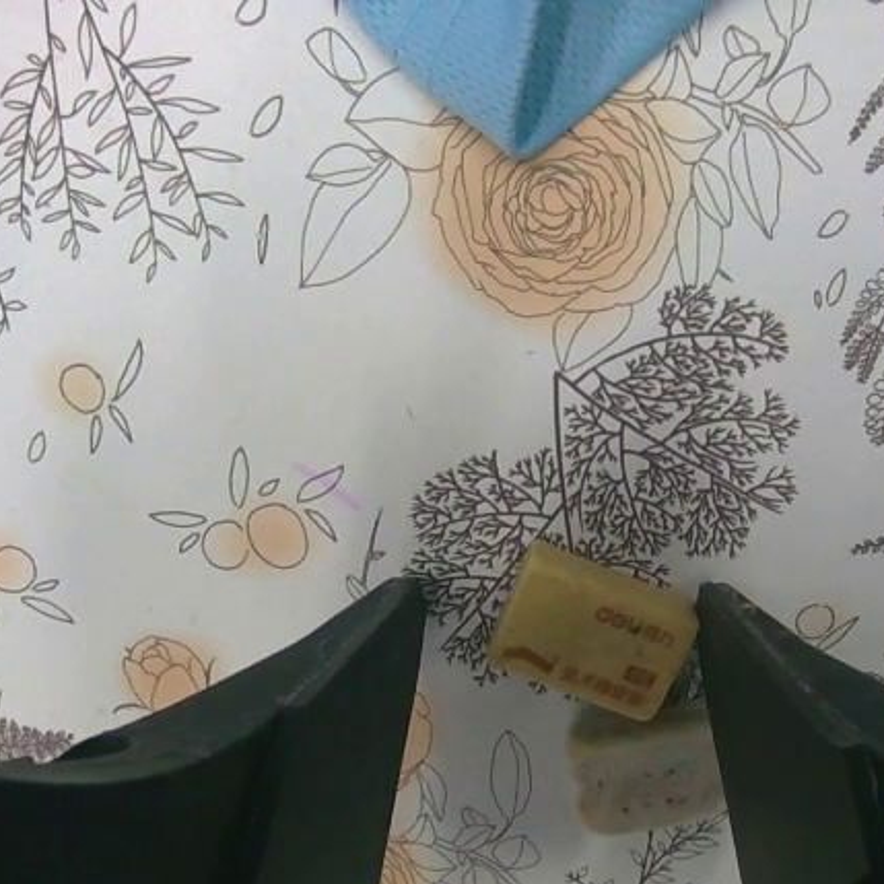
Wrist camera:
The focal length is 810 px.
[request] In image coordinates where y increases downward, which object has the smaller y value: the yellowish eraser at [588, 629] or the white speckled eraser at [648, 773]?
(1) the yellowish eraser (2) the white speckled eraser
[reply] 1
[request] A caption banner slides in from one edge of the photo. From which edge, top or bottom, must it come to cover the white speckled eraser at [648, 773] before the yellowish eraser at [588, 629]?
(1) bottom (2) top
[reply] 1
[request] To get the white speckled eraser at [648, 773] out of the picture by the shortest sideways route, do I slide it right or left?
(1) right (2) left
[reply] 1
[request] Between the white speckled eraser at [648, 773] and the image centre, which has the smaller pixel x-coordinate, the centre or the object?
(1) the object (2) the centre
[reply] 2
